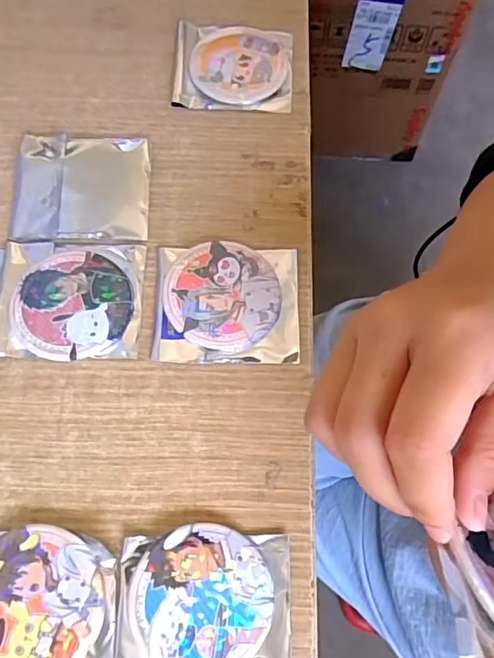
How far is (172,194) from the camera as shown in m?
0.320

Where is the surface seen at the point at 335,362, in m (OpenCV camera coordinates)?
(0.031, 0.012, 0.180)

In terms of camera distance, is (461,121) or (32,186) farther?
(461,121)

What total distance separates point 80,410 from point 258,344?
98mm

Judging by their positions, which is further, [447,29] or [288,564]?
[447,29]

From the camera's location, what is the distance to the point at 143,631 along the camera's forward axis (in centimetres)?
22.4

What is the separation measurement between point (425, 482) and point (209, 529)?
128 millimetres

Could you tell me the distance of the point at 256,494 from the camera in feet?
0.831

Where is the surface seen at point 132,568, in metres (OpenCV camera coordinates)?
(-0.052, 0.110, 0.235)

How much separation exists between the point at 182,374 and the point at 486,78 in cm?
120.2

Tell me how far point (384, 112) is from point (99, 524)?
3.434ft

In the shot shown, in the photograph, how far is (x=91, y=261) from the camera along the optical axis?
11.63 inches

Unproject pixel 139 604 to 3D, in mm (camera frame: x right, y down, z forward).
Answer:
(-47, 123, 228)

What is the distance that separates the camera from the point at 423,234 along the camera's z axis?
113.5cm

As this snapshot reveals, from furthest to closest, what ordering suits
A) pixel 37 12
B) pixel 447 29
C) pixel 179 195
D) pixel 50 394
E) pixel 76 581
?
pixel 447 29 > pixel 37 12 > pixel 179 195 > pixel 50 394 > pixel 76 581

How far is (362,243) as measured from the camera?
3.686 ft

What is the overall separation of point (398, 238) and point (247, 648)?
101.9cm

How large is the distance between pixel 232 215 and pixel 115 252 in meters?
0.071

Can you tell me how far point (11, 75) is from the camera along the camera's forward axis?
1.166 feet

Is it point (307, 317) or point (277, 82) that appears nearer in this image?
point (307, 317)

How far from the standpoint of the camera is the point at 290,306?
28.8 cm

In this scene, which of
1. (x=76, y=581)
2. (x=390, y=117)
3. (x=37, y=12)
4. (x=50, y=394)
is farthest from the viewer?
(x=390, y=117)

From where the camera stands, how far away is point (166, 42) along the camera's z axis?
1.197ft
